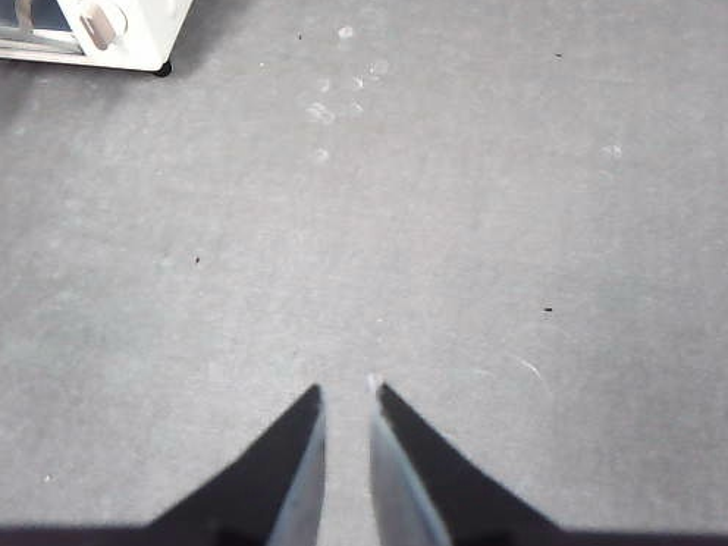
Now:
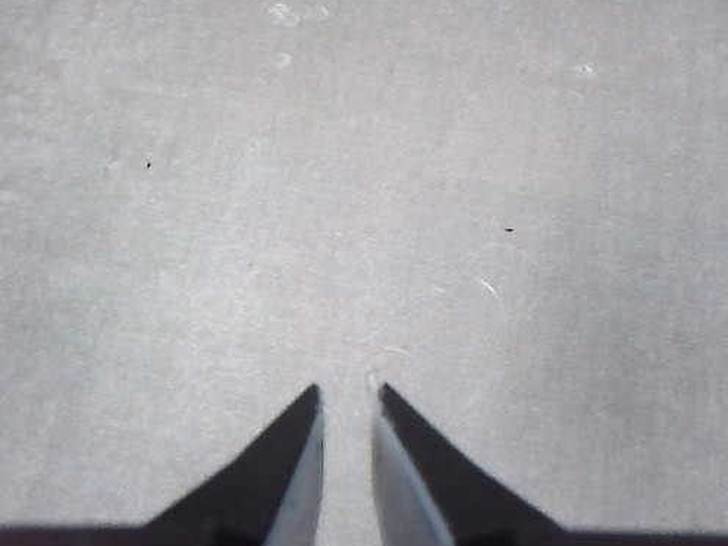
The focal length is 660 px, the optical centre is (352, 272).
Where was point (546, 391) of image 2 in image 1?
[597, 474]
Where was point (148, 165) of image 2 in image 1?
[197, 260]
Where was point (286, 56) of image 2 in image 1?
[324, 151]
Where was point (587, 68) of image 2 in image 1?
[616, 148]
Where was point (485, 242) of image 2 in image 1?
[525, 323]
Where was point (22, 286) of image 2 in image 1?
[80, 382]
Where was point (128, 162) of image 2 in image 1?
[178, 258]
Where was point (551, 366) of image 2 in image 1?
[600, 448]
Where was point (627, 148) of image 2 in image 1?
[661, 225]
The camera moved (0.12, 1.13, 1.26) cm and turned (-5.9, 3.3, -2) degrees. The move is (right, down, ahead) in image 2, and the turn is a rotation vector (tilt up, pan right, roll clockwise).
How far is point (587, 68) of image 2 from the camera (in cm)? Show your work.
In image 1: (616, 148)
Lens distortion: small
With the camera's turn undone = (616, 148) rotated by (5.9, -3.3, 2) degrees = (584, 88)
Parallax in y = 88 - 68 = 20 px
Pixels from centre = 88 - 272 = -184 px
Depth = (focal length · move down - pixels from centre · move ahead) / parallax = (660 · 1.13 - (-184) · 1.26) / 20 = (745.8 - (-231.84)) / 20 = 977.64 / 20 = 48.9 cm
